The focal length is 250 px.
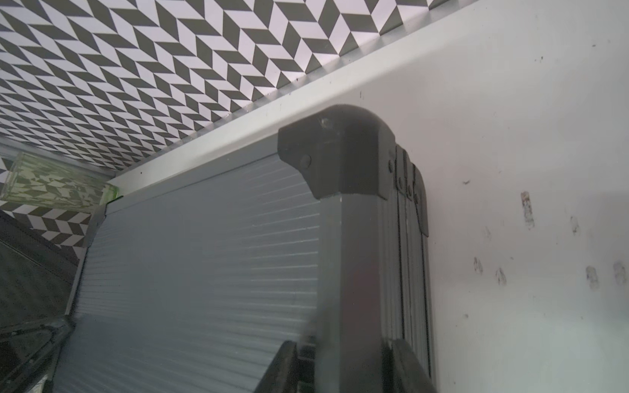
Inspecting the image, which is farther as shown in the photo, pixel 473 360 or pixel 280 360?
pixel 473 360

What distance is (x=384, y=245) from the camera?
0.097 metres

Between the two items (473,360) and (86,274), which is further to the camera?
(86,274)

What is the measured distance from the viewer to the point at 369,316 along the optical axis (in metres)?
0.084

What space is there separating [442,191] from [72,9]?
0.394 m

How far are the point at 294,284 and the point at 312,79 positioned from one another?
0.267m

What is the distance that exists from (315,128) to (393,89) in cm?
17.0

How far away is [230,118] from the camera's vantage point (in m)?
0.400

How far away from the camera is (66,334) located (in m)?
0.238

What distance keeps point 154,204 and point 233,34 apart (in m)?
0.197

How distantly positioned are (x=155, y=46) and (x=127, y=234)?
0.216m

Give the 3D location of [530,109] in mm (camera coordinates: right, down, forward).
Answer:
(149, -56, 176)

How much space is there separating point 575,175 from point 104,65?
0.486m

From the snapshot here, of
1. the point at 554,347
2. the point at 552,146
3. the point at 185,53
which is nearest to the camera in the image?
the point at 554,347

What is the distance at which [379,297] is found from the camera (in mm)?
86

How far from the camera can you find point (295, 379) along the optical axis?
8.7cm

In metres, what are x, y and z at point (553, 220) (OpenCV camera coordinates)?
(0.143, 0.014, 0.151)

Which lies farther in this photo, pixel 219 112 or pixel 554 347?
pixel 219 112

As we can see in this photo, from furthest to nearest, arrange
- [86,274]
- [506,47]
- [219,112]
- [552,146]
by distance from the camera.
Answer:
[219,112], [86,274], [506,47], [552,146]

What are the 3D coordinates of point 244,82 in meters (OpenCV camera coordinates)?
(-0.095, -0.144, 0.347)

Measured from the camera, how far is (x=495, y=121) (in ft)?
0.611

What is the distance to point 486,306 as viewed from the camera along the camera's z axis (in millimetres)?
155

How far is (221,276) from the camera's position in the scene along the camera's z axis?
0.434 feet
